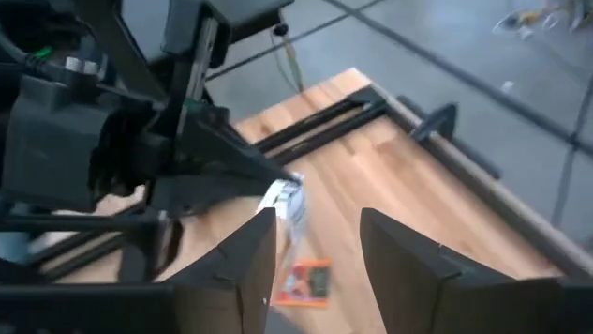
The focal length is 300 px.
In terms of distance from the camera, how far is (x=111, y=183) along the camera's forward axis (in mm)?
164

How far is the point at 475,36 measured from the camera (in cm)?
211.5

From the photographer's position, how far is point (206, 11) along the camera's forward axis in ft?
0.565

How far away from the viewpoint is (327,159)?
0.569 m

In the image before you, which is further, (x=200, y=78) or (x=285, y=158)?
(x=285, y=158)

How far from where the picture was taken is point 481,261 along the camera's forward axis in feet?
1.296

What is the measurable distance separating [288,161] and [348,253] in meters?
0.217

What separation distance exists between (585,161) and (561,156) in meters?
0.083

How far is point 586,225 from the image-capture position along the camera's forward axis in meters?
1.170

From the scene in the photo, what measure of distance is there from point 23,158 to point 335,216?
41.4 cm

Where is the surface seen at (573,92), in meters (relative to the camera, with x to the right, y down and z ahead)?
(1.451, -0.389, 1.593)

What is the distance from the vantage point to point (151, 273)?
0.637 ft

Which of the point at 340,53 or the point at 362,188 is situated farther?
the point at 340,53

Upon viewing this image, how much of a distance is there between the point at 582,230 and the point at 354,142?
1.178m

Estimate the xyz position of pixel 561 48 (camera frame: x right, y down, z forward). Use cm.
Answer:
(159.3, -71.1, 183.0)

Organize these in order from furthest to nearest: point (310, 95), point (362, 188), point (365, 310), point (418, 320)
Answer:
1. point (310, 95)
2. point (362, 188)
3. point (365, 310)
4. point (418, 320)

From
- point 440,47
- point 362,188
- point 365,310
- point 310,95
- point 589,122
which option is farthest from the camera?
point 440,47

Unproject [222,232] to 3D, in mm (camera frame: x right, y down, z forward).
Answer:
(-128, 112, 520)

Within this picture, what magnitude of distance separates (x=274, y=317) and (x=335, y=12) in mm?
2954

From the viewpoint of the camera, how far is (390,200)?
1.588ft

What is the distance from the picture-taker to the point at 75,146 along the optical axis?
5.01 inches

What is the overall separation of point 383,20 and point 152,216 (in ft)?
9.152

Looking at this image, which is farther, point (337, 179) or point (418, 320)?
point (337, 179)
